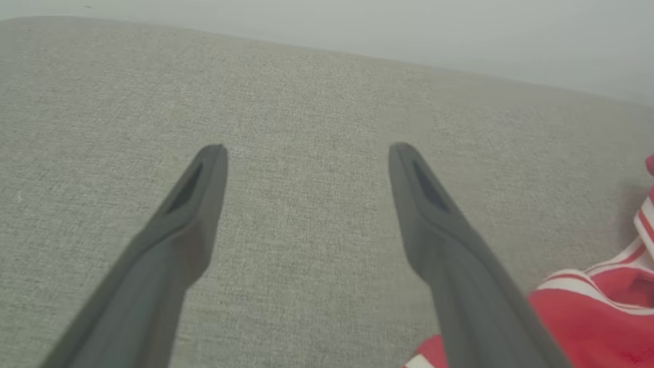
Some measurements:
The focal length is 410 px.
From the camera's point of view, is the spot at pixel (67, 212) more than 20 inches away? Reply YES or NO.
NO

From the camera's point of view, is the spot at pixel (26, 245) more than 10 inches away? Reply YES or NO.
NO

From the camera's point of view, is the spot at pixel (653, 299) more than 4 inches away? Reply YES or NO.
YES

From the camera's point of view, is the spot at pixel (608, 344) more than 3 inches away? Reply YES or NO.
YES

